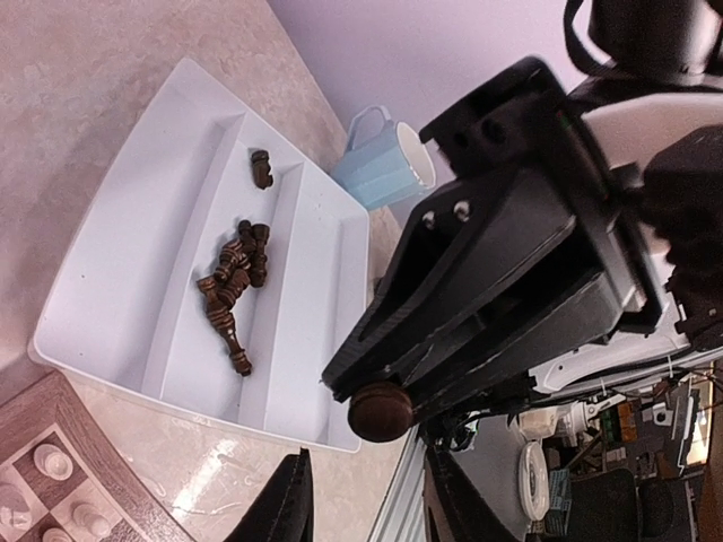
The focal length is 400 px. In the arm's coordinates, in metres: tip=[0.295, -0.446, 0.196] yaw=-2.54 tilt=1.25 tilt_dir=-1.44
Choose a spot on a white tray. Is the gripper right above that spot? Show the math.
White tray: pixel (124, 324)
Going straight down, the gripper lands at: (131, 461)
Error right in the picture: about -0.013 m
Error up in the picture: about 0.084 m
Picture right, in the arm's axes = (cos(yaw), sin(yaw)) = (cos(-2.54), sin(-2.54)) = (-0.824, -0.566)
Picture up, in the arm's axes = (-sin(yaw), cos(yaw)) = (0.566, -0.824)
Move = error right * picture right + error up * picture up = -0.013 * (-0.824, -0.566) + 0.084 * (0.566, -0.824) = (0.058, -0.062) m
Target = tip + move = (0.295, -0.446) + (0.058, -0.062) = (0.353, -0.508) m
Distance to move = sqrt(0.058^2 + (-0.062)^2) = 0.085 m
Lined up (within 0.02 m)? 0.085 >= 0.02, so no
